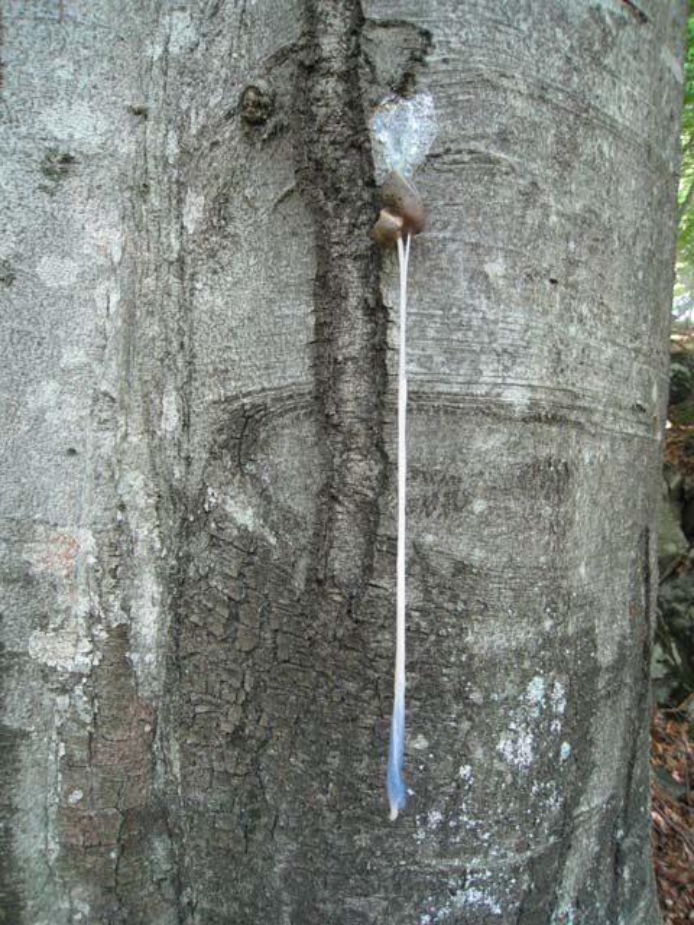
[request] How far is the spot at (252, 291) to the white mucus thread near (401, 560)?
a. 18.8 cm
b. 12.3 cm
c. 8.0 cm
[reply] a.
[request] How far back from the lens is the white mucus thread near (401, 560)?
a. 57.9 cm
b. 38.1 cm
[reply] a.
[request] Can you estimate how far the spot at (20, 83) is from the spot at (600, 646)?
a. 50.8 cm
b. 10.6 cm
c. 111.1 cm
d. 23.3 cm
[reply] a.
[request] From this vantage point, how far off is the spot at (600, 646)?
a. 39.0 cm
b. 23.0 cm
c. 66.0 cm
[reply] c.
[request] please estimate depth for the spot at (252, 291)
a. 35.6 cm
b. 62.8 cm
[reply] b.
[request] I'd like the distance from the camera to the spot at (80, 168).
a. 64.4 cm
b. 116.1 cm
c. 35.8 cm
d. 209.2 cm
[reply] a.
